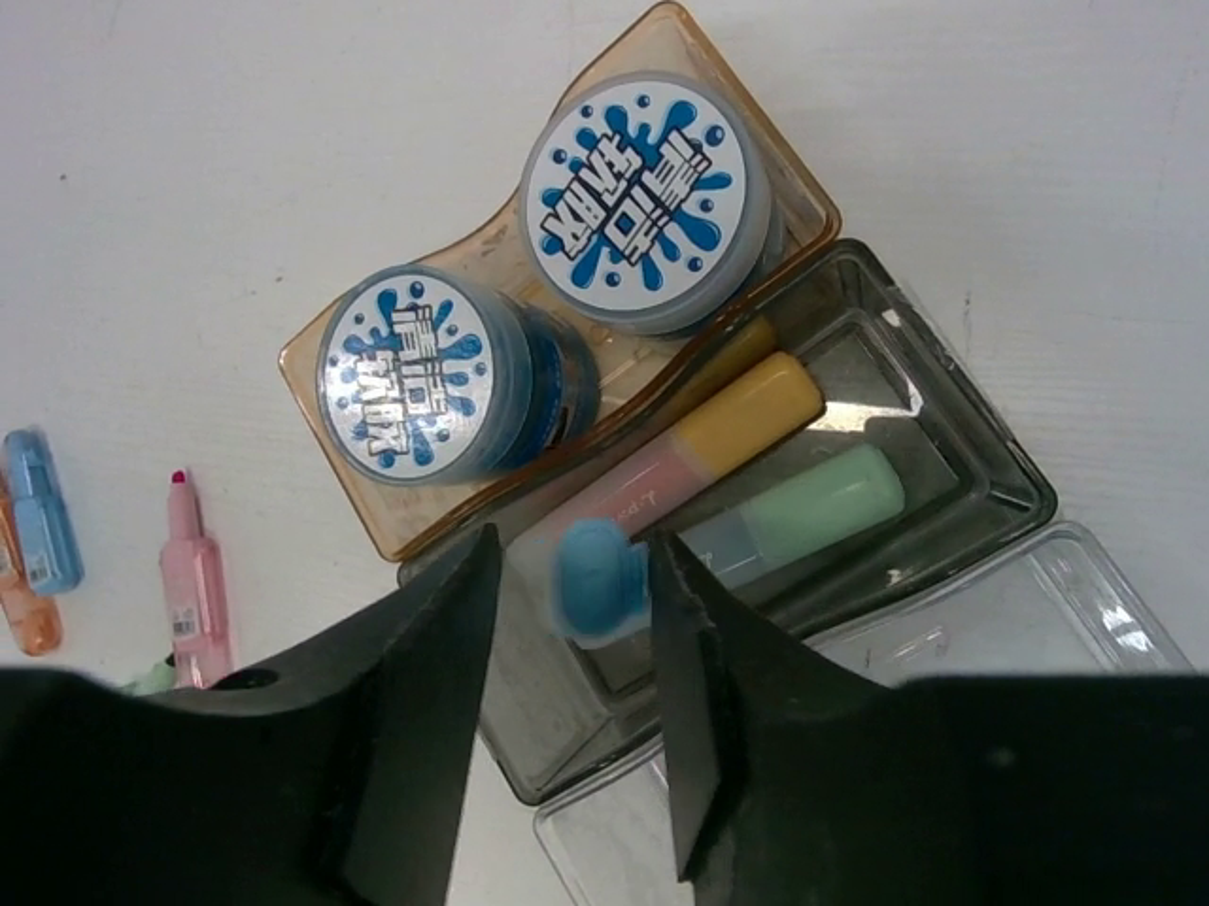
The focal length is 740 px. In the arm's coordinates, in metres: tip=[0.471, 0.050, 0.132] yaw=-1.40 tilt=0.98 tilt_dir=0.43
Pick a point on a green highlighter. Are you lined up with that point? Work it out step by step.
Green highlighter: at (845, 495)
Where the gripper would land if lowered straight down: (698, 526)
Gap right in the image ≈ 0.046 m
Gap up in the image ≈ 0.010 m
Image right, in the arm's axes = (cos(yaw), sin(yaw)) = (cos(-1.40), sin(-1.40)) = (0.170, -0.985)
Image up, in the arm's axes = (-sin(yaw), cos(yaw)) = (0.985, 0.170)
Move = gap right · image right + gap up · image up = 0.046 · (0.170, -0.985) + 0.010 · (0.985, 0.170) = (0.018, -0.044) m
Target = tip + move = (0.471, 0.050) + (0.018, -0.044) = (0.489, 0.006) m
Distance to move = √(0.018² + (-0.044)²) = 0.048 m
Lined up (within 0.02 m)? 0.048 ≥ 0.02, so no
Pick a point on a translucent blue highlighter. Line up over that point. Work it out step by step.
Translucent blue highlighter: at (40, 514)
Where the gripper would land if lowered straight down: (698, 526)
Gap right in the image ≈ -0.332 m
Gap up in the image ≈ -0.001 m
Image right, in the arm's axes = (cos(yaw), sin(yaw)) = (cos(-1.40), sin(-1.40)) = (0.170, -0.985)
Image up, in the arm's axes = (-sin(yaw), cos(yaw)) = (0.985, 0.170)
Move = gap right · image right + gap up · image up = -0.332 · (0.170, -0.985) + (-0.001) · (0.985, 0.170) = (-0.057, 0.327) m
Target = tip + move = (0.471, 0.050) + (-0.057, 0.327) = (0.414, 0.377) m
Distance to move = √((-0.057)² + 0.327²) = 0.332 m
Already lined up (within 0.02 m)? 0.332 ≥ 0.02, so no
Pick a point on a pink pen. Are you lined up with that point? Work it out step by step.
Pink pen: at (191, 565)
Where the gripper would land if lowered straight down: (698, 526)
Gap right in the image ≈ -0.230 m
Gap up in the image ≈ -0.022 m
Image right, in the arm's axes = (cos(yaw), sin(yaw)) = (cos(-1.40), sin(-1.40)) = (0.170, -0.985)
Image up, in the arm's axes = (-sin(yaw), cos(yaw)) = (0.985, 0.170)
Move = gap right · image right + gap up · image up = -0.230 · (0.170, -0.985) + (-0.022) · (0.985, 0.170) = (-0.061, 0.223) m
Target = tip + move = (0.471, 0.050) + (-0.061, 0.223) = (0.410, 0.273) m
Distance to move = √((-0.061)² + 0.223²) = 0.231 m
Lined up (within 0.02 m)? 0.231 ≥ 0.02, so no
